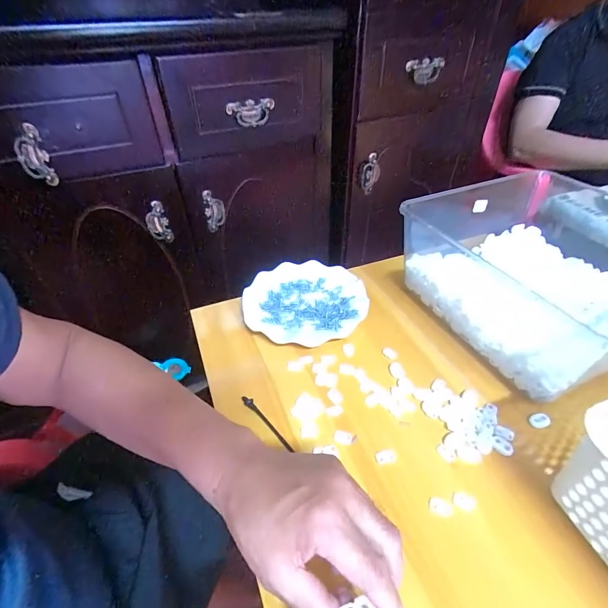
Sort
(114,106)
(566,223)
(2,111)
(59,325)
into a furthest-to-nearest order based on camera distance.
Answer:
(566,223), (114,106), (2,111), (59,325)

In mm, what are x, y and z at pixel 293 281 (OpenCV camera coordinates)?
(-18, -37, 577)

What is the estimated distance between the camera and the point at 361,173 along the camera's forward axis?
770 millimetres

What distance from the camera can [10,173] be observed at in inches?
21.06

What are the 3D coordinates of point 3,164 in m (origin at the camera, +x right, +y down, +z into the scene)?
(-0.454, -0.210, 0.526)

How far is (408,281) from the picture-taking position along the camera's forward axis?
1.768 ft

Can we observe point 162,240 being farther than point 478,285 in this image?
Yes

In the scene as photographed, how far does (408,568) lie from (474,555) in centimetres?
5.7

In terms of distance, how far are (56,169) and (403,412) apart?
2.072 feet

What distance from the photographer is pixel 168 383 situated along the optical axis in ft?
1.055

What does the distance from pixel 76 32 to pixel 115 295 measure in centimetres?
41.0

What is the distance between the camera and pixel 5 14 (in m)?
0.442

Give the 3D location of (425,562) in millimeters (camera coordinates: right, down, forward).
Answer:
(103, 221, 298)

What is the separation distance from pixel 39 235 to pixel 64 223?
0.046 meters

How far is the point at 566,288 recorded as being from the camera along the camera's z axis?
1.731 feet

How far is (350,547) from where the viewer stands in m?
0.210

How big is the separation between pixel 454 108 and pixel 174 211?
0.674 metres

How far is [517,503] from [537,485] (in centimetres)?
3.2

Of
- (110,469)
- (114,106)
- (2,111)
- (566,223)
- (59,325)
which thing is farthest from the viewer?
(566,223)

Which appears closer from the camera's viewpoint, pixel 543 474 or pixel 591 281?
pixel 543 474

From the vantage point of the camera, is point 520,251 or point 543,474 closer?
point 543,474

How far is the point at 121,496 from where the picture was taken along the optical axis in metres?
0.389

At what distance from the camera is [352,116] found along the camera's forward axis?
2.334 feet
